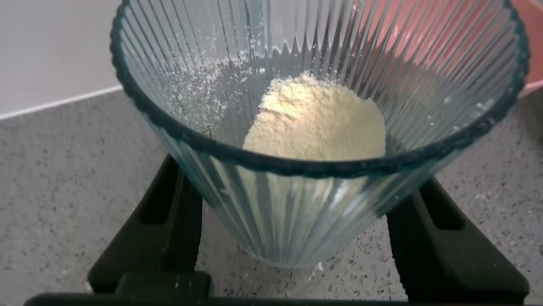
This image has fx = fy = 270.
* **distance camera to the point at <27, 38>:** 0.222 metres
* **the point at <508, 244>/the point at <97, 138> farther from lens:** The point at <97, 138>
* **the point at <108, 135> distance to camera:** 0.254 metres
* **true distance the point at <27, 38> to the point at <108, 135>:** 0.096 metres
